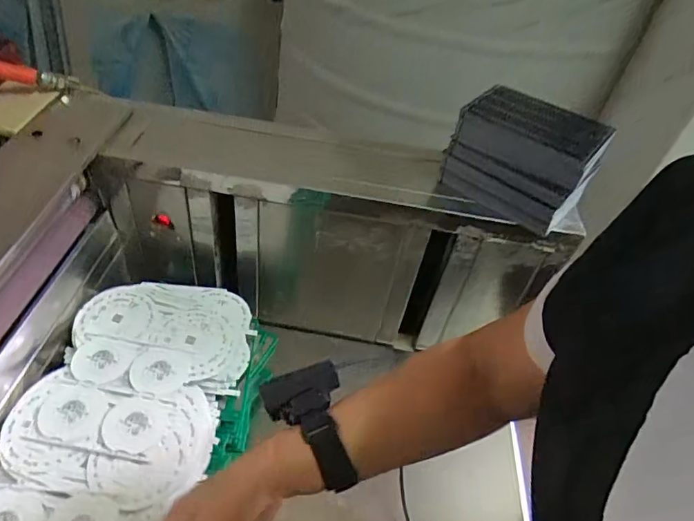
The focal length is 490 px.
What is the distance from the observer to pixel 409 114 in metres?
1.08

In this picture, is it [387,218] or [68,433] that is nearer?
[68,433]

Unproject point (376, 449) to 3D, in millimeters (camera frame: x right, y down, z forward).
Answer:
(24, 154, 403)

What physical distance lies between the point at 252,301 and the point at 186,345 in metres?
0.17

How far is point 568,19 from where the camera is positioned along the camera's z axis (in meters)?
1.08

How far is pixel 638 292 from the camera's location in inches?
12.28

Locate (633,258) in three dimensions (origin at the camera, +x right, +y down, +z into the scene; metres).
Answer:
(0.171, -0.001, 0.307)

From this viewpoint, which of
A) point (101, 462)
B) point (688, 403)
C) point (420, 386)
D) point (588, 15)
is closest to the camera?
point (688, 403)

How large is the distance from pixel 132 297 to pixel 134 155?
0.18m

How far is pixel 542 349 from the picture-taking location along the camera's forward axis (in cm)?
34.3

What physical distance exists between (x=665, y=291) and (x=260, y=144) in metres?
0.51

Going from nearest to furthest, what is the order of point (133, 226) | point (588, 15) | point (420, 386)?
point (420, 386) < point (133, 226) < point (588, 15)

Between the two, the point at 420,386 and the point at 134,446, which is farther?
the point at 134,446

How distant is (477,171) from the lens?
598 mm

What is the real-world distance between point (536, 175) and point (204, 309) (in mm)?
438

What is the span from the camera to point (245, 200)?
24.27 inches

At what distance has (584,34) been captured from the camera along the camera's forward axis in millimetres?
1108

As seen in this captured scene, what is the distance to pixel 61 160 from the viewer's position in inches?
23.97

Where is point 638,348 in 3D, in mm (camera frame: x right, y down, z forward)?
(180, 55, 319)

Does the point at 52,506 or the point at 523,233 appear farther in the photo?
the point at 523,233

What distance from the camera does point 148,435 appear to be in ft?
1.64

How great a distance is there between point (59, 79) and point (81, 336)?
36.1 cm

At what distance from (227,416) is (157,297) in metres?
0.19
